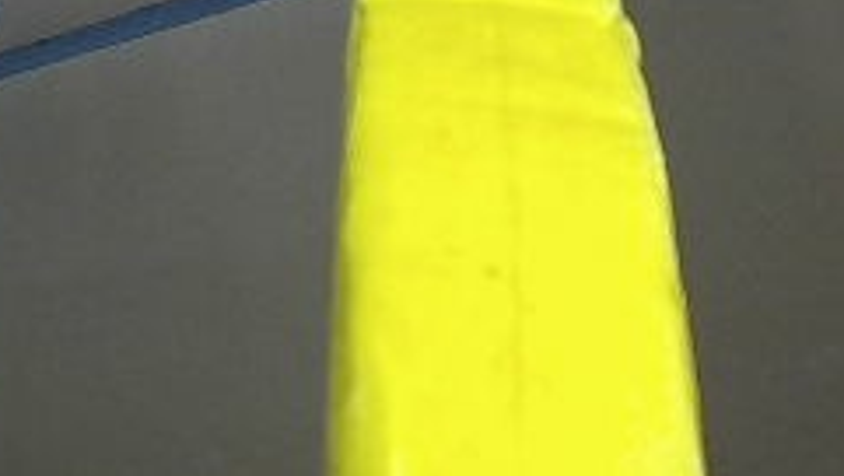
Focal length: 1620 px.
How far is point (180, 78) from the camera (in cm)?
50.7
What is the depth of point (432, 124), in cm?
13.2
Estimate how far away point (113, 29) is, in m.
0.540
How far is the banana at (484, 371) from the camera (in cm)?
12.3
